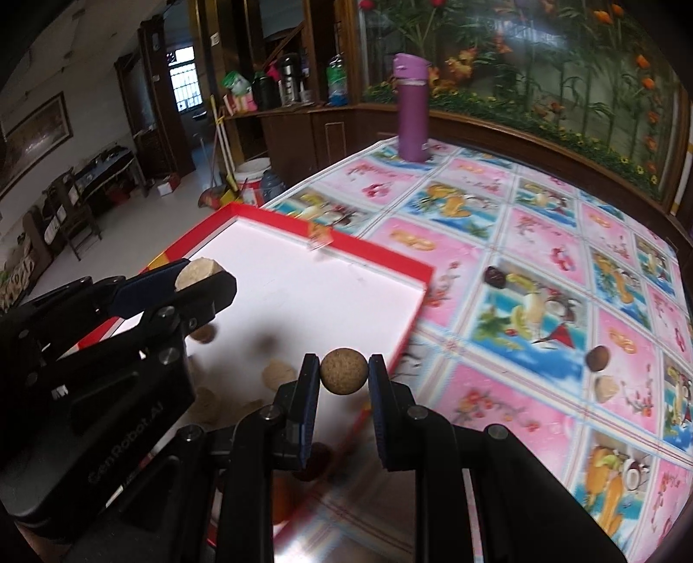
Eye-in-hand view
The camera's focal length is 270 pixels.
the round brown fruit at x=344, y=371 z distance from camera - 0.11 m
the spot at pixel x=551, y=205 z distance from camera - 0.35 m
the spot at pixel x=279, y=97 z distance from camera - 1.33 m
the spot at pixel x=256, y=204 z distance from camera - 1.78 m
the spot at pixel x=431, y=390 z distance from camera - 0.18 m
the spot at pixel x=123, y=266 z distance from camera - 1.58 m
